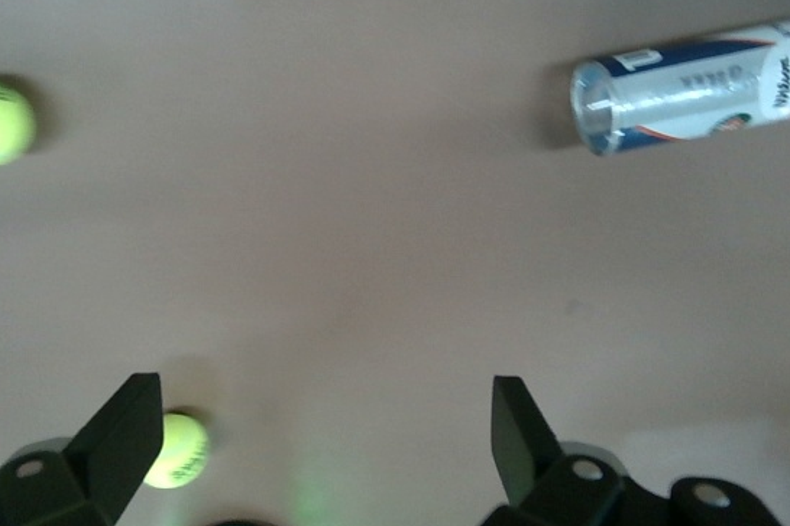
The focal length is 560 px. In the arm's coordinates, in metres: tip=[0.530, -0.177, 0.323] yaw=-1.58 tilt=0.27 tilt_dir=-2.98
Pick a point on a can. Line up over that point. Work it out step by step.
Can: at (703, 85)
Where the gripper would land: (331, 134)
Gap right in the image ≈ 0.279 m
Gap up in the image ≈ 0.046 m
Image right, in the arm's axes = (cos(yaw), sin(yaw)) = (cos(-1.58), sin(-1.58)) = (-0.009, -1.000)
Image up, in the arm's axes = (-sin(yaw), cos(yaw)) = (1.000, -0.009)
Move = gap right × image right + gap up × image up = 0.279 × (-0.009, -1.000) + 0.046 × (1.000, -0.009) = (0.043, -0.279) m
Target = tip + move = (0.530, -0.177) + (0.043, -0.279) = (0.573, -0.456) m
Length of the move = √(0.043² + (-0.279)²) = 0.282 m
Already lined up (within 0.02 m)? 0.282 ≥ 0.02, so no
